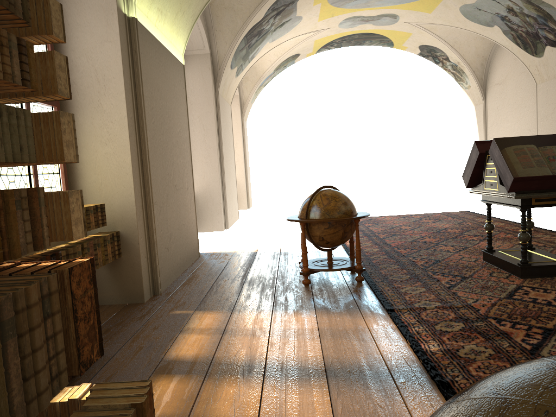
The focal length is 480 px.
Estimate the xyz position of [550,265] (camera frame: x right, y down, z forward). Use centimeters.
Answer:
(371, 64, 655)

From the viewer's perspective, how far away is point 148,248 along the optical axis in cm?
704

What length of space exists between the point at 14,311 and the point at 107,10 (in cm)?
543

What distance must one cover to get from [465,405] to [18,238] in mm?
1920

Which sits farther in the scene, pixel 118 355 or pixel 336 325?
pixel 336 325

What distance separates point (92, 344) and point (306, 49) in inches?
825

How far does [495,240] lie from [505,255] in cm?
252

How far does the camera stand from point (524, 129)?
18.6 metres

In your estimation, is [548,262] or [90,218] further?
[548,262]

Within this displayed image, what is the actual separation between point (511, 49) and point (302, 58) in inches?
374

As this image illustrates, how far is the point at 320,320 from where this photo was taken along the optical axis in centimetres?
543

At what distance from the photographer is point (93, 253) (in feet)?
18.7

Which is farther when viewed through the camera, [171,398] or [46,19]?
[171,398]

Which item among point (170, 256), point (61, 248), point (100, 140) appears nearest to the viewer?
point (61, 248)

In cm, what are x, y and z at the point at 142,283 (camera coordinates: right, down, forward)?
(-188, 91, 670)

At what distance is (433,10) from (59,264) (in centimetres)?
1830

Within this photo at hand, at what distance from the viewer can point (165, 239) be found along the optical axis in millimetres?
7682

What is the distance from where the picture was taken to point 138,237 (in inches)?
261

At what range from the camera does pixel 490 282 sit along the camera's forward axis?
649 cm

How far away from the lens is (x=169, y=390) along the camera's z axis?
3908 millimetres

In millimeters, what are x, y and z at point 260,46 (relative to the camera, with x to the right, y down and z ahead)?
(-616, -5991, 16797)

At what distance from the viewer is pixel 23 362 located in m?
2.08

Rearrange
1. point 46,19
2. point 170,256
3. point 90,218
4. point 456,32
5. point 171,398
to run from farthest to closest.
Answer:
point 456,32, point 170,256, point 90,218, point 171,398, point 46,19
